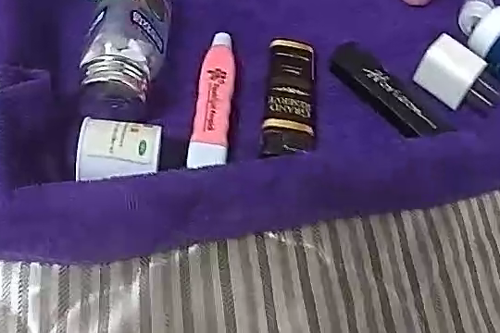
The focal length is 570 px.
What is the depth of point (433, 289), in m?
0.227
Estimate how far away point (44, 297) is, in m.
0.204
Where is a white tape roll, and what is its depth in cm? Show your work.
Location: (116, 148)
Endpoints: (76, 148), (160, 156)
Span in the image = sqrt((160 - 76)**2 + (156 - 148)**2) = 84 px
Physical span ~ 3.2 cm
Distance from the camera = focal length * physical span / span in the image = 570 * 3.2 / 84 = 21.7 cm
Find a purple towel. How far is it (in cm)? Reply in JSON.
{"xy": [317, 191], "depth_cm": 21.8}
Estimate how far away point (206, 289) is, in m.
0.216
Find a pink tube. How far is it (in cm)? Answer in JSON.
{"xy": [212, 113], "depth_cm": 24.6}
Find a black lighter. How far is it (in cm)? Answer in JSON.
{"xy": [390, 90], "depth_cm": 27.1}
